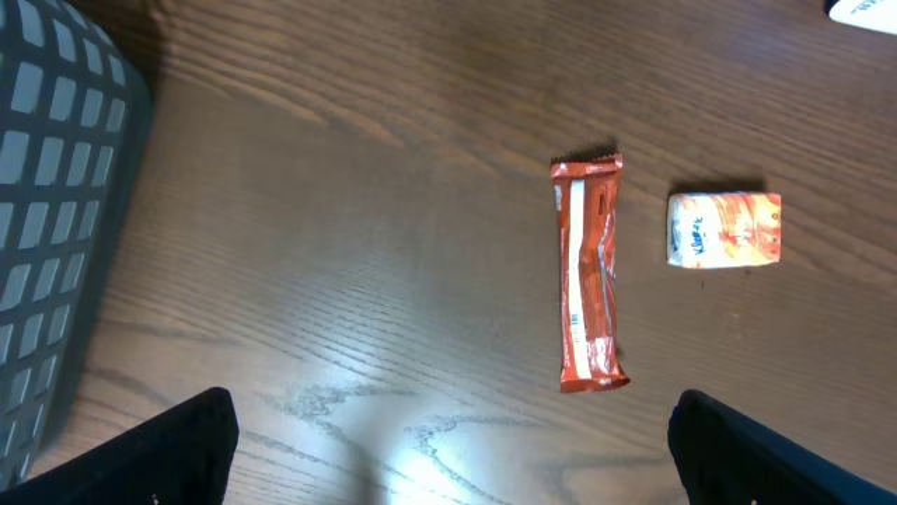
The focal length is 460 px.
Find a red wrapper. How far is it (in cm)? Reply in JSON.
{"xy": [586, 181], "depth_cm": 34.1}
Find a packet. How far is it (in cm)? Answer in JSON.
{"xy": [723, 225], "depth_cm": 32.7}
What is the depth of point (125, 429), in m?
0.36
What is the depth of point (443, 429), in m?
0.37
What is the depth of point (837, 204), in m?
0.36
